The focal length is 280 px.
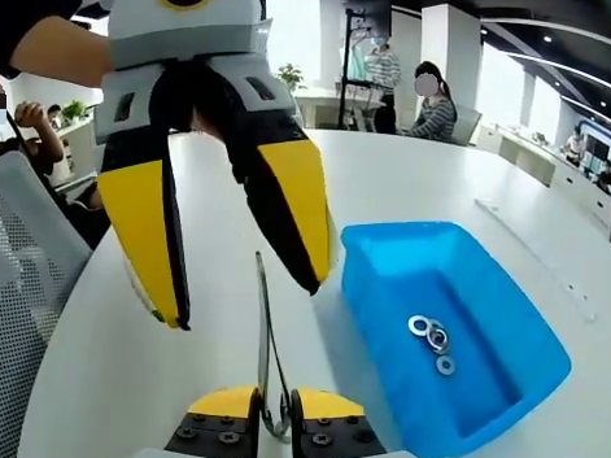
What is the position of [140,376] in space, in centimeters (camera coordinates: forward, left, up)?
(13.3, 10.5, -9.3)

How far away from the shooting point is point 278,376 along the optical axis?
0.487 ft

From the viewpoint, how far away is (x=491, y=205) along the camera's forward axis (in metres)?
0.413

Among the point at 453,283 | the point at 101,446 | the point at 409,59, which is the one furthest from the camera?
the point at 409,59

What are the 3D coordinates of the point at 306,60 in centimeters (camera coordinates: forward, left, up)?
(365.7, -8.5, 261.2)

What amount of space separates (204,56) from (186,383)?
18.6cm

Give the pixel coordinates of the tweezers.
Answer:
(262, 325)

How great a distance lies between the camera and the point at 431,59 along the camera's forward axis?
3398mm

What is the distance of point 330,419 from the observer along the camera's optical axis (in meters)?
0.074

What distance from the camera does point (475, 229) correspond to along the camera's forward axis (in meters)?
0.333

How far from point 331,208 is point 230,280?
0.169 metres

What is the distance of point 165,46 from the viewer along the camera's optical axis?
0.097m

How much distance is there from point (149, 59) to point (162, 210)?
9.5 centimetres

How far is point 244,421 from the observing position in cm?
6.8

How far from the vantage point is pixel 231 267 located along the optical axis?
9.20 inches

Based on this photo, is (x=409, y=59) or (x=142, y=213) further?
(x=409, y=59)

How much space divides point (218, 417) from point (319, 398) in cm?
4.0

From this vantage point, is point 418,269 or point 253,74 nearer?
point 253,74
